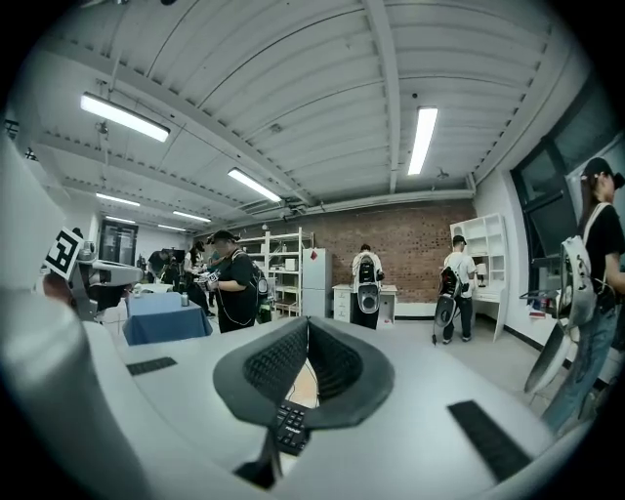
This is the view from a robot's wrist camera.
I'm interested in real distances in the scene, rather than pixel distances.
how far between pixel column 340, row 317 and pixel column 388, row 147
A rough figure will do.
10 feet

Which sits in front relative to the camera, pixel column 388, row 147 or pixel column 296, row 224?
Pixel column 388, row 147

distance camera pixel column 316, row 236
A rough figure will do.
12 feet

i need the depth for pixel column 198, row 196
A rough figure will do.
11 feet

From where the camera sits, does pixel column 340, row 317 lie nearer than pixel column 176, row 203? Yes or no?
Yes

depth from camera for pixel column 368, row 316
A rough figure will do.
7 feet

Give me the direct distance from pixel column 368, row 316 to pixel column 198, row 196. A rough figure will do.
16 feet

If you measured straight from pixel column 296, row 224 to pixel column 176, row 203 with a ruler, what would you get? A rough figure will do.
12 feet

